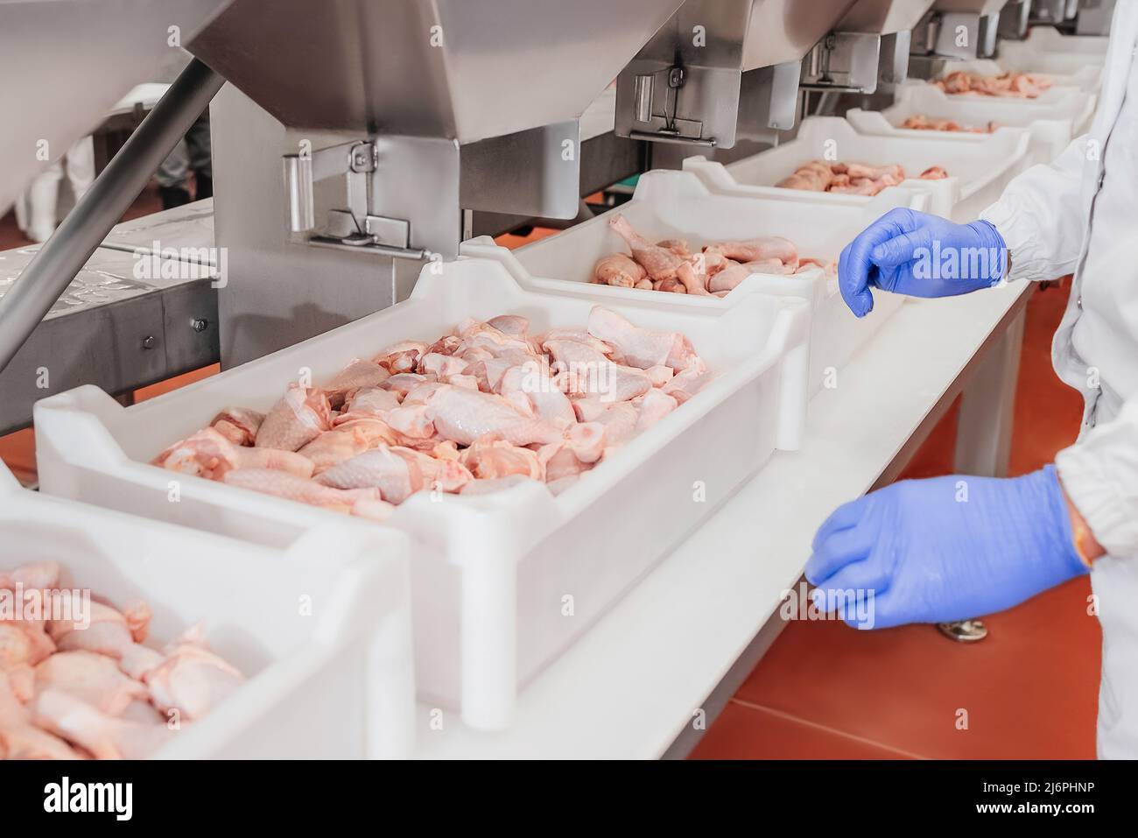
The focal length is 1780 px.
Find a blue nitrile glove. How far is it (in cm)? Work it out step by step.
Location: (943, 550)
Endpoints: (806, 575), (1070, 525)
Span in pixels = sqrt((1070 - 806)^2 + (575 - 525)^2) = 269 px
Actual span: about 18.7 cm
Depth = focal length * actual span / span in pixels = 1780 * 18.7 / 269 = 123.7 cm
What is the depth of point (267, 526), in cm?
115.0
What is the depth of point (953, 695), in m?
2.189
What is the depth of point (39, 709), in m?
1.059
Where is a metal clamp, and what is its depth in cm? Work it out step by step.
Location: (359, 201)
Endpoints: (291, 154), (422, 258)
Span in pixels = sqrt((422 - 291)^2 + (258 - 154)^2) = 167 px
Actual span: about 14.8 cm
Depth = focal length * actual span / span in pixels = 1780 * 14.8 / 167 = 157.7 cm
